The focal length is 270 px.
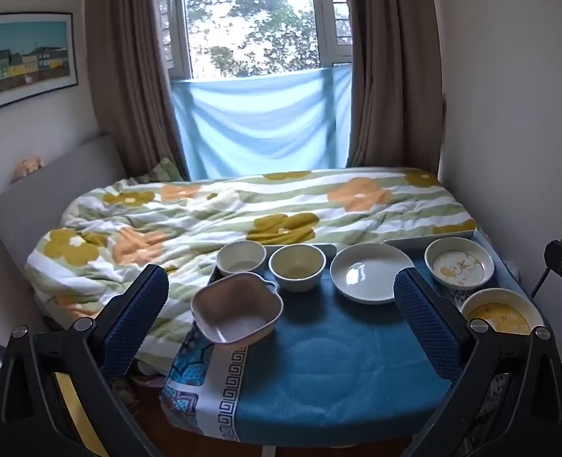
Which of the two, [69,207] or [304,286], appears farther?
[69,207]

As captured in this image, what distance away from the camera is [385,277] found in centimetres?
54.3

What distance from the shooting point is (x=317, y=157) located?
1709 mm

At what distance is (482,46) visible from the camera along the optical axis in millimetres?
704

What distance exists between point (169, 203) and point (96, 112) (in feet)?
3.07

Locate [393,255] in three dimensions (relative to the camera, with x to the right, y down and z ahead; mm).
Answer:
(254, 67, 569)

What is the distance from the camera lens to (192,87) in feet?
4.92

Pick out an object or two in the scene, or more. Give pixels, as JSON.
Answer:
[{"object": "yellow plate", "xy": [500, 312]}]

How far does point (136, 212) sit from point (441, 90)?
174.1 cm

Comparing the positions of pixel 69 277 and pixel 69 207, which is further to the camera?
pixel 69 207

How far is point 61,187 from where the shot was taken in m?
1.05

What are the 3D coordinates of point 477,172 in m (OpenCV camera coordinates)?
(0.940, -0.231, 1.008)

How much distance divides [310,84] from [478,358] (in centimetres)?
169.5

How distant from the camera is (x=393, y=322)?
0.45m

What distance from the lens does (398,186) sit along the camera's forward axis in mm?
1217

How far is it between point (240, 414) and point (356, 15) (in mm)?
1667

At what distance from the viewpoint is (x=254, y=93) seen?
4.988ft

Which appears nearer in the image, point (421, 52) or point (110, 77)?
point (421, 52)
